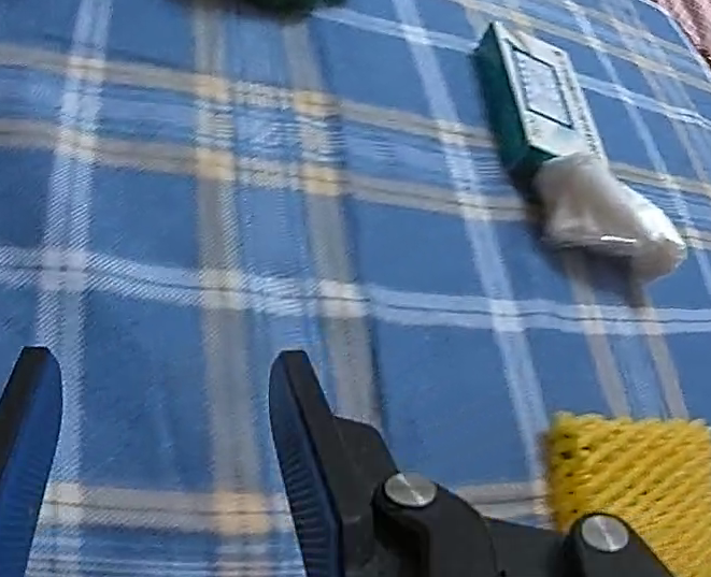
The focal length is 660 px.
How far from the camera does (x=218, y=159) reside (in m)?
0.22

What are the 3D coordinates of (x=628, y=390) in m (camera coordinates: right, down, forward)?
(0.111, 0.042, 0.248)

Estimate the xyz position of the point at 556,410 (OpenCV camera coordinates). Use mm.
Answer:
(73, 44, 226)

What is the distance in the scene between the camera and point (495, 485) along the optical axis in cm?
20.1

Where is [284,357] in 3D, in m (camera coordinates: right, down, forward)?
(-0.013, 0.012, 0.120)

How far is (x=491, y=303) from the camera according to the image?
0.778 ft

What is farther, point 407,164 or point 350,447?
point 407,164

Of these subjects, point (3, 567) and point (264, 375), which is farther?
point (264, 375)

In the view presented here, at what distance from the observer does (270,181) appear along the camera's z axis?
0.730 ft

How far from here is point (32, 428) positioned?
92mm

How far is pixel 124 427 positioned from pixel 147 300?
0.04 metres

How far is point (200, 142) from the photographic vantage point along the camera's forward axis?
21.7 centimetres

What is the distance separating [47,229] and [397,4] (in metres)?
0.22

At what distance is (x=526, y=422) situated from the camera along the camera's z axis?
218 mm

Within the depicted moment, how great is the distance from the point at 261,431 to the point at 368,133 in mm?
129

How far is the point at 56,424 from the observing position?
4.21 inches

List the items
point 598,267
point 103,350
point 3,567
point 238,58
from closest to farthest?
point 3,567
point 103,350
point 238,58
point 598,267

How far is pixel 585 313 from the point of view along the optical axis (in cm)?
25.7

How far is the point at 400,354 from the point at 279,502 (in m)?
0.06

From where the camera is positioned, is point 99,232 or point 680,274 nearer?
point 99,232

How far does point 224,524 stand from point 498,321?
12.1 cm

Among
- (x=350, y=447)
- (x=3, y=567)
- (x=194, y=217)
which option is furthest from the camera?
(x=194, y=217)

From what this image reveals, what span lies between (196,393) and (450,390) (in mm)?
82
